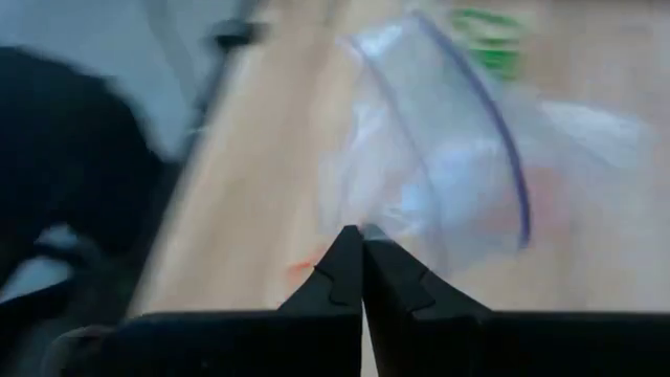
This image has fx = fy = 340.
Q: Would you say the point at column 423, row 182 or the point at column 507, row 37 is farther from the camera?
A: point at column 507, row 37
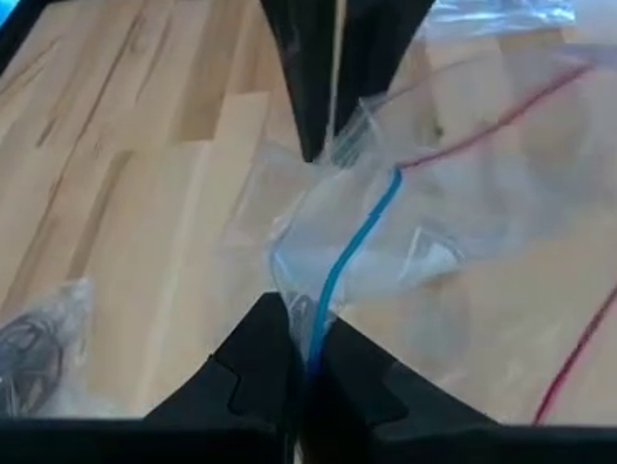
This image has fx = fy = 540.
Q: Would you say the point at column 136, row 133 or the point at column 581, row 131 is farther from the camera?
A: point at column 136, row 133
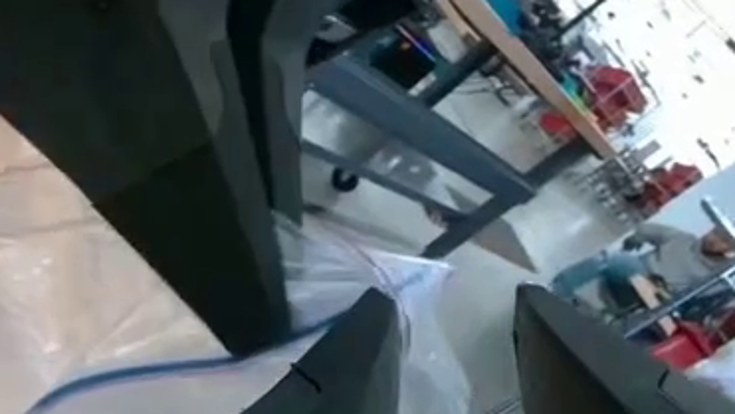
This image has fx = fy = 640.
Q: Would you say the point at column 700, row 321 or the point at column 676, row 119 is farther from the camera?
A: point at column 676, row 119
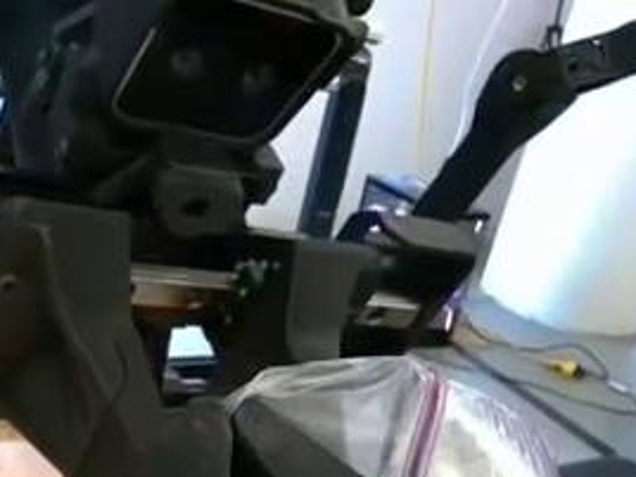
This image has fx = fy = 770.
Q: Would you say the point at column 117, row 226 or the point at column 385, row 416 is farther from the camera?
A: point at column 117, row 226
